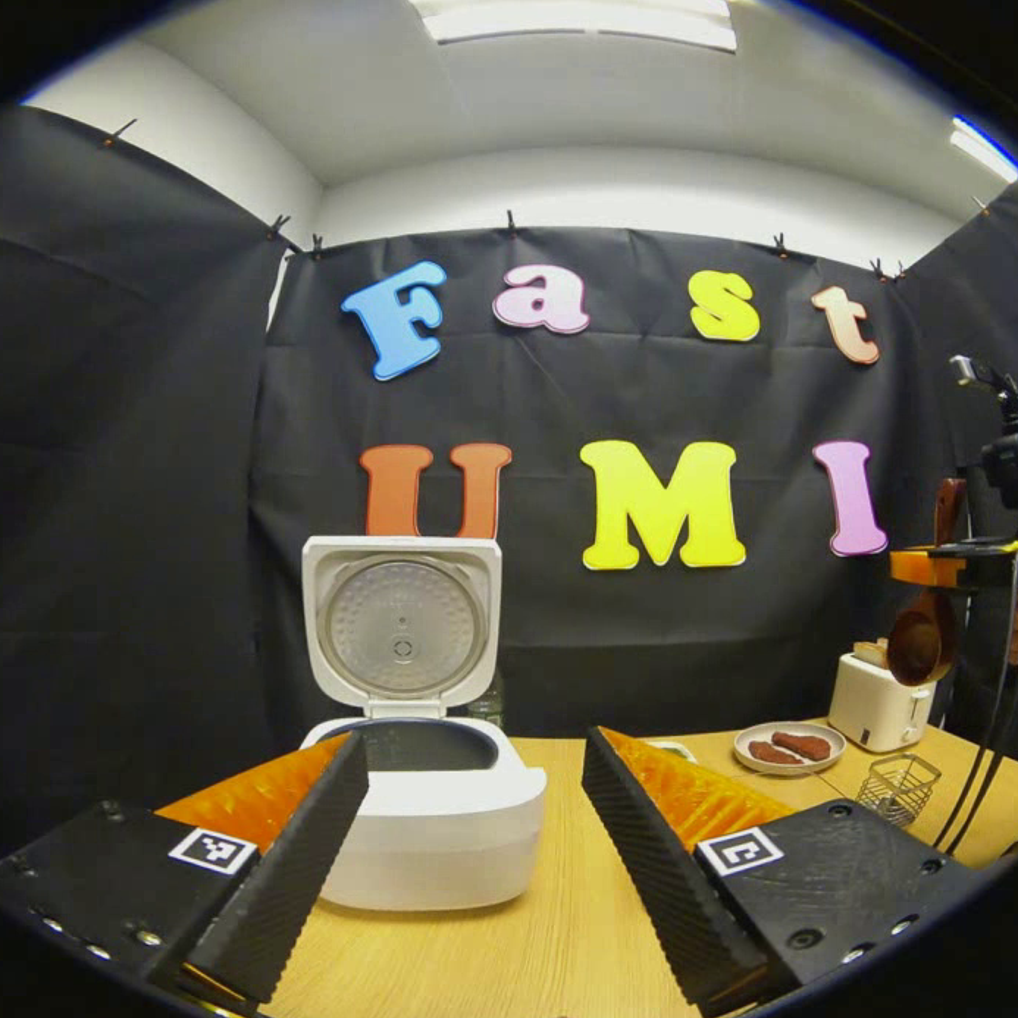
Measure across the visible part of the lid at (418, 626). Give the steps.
Real size ≈ 22.7 cm
Edge pixels: (306, 626), (497, 626)
Apparent size = 497 − 306 = 191 px
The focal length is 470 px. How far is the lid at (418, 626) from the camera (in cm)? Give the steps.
Distance = focal length × real size / apparent size = 470 × 22.7 / 191 = 55.9 cm
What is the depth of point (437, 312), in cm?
100.6
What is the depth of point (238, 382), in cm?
88.0
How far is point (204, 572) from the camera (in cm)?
79.6
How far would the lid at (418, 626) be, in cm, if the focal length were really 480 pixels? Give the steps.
Distance = focal length × real size / apparent size = 480 × 22.7 / 191 = 57.0 cm
